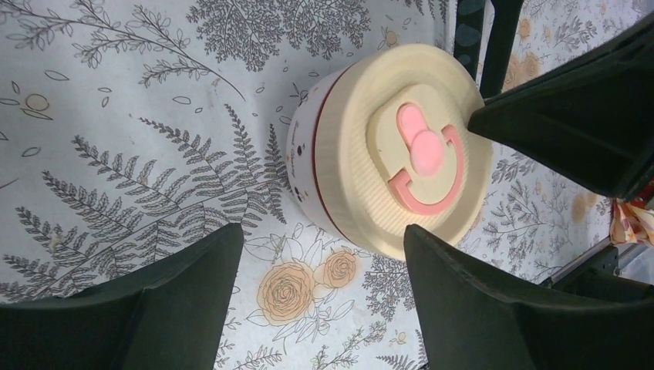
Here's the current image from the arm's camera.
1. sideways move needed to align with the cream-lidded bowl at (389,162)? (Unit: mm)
right: 32 mm
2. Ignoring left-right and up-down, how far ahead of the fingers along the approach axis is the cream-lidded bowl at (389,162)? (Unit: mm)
33 mm
